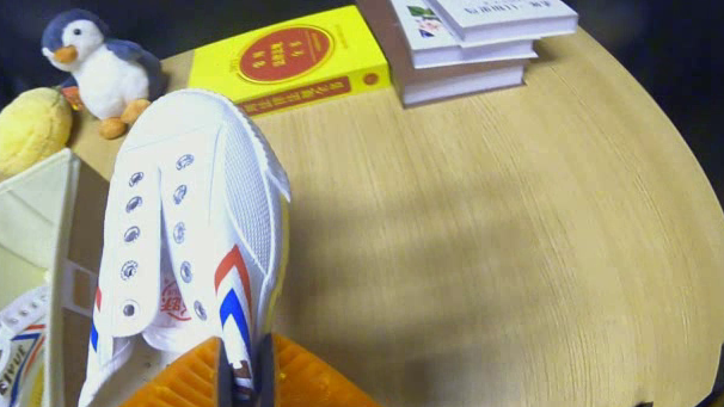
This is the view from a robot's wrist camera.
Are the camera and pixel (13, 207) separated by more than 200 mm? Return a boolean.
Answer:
true
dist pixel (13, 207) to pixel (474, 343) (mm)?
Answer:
429 mm
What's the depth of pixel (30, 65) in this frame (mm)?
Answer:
678 mm
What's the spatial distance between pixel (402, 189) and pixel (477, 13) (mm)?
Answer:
242 mm
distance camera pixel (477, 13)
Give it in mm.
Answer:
382 mm
